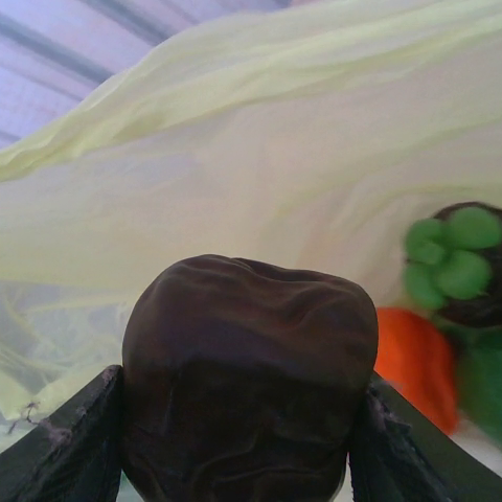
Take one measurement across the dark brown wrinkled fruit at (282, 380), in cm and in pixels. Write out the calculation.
True size ≈ 4.9 cm
Endpoints: (125, 377), (367, 382)
Apparent size = √((367 - 125)² + (382 - 377)²) = 242 px
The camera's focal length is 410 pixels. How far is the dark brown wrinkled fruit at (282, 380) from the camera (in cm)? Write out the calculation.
Depth = focal length × true size / apparent size = 410 × 4.9 / 242 = 8.3 cm
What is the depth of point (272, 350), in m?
0.078
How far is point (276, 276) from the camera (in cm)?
9.5
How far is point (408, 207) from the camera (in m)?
0.267
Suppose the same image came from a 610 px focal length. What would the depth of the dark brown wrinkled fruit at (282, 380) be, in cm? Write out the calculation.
Depth = focal length × true size / apparent size = 610 × 4.9 / 242 = 12.4 cm
